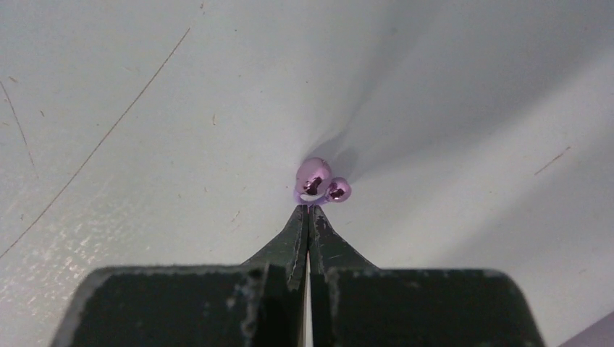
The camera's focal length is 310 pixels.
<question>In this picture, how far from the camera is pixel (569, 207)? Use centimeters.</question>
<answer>~22 centimeters.</answer>
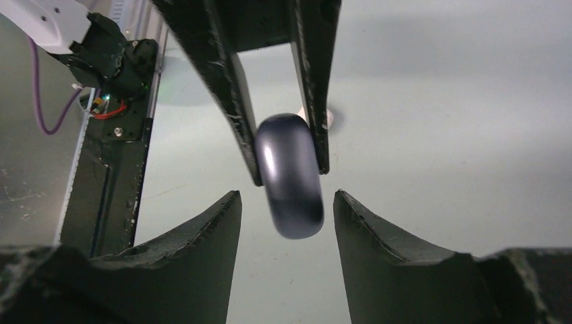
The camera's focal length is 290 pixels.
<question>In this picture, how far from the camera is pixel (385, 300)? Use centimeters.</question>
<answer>~7 centimeters.</answer>
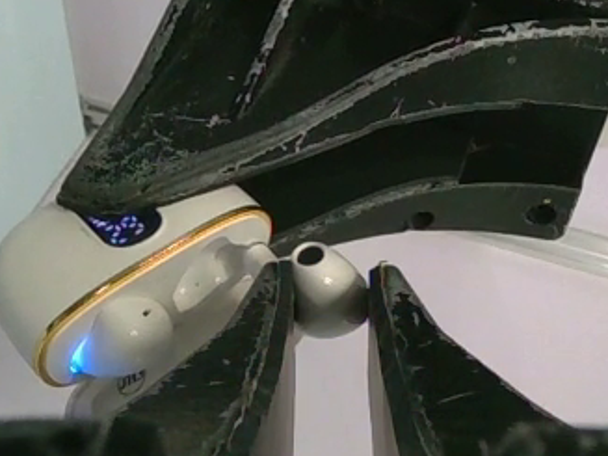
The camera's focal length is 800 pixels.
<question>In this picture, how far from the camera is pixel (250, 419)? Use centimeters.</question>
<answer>~8 centimeters.</answer>
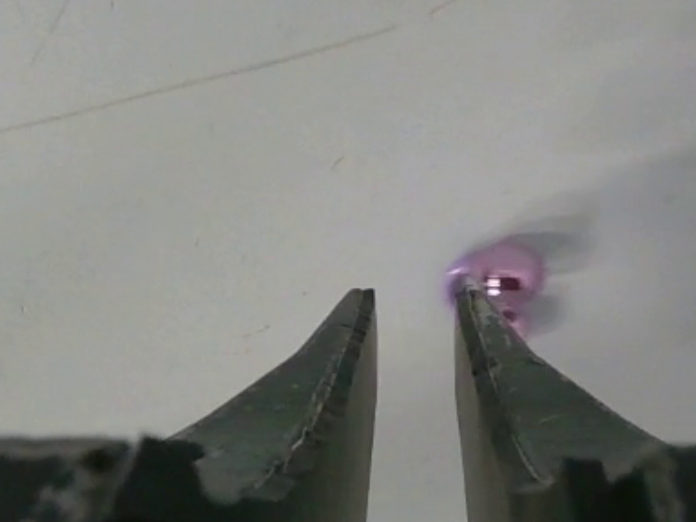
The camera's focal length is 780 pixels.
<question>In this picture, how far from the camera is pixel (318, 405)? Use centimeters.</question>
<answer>~9 centimeters.</answer>
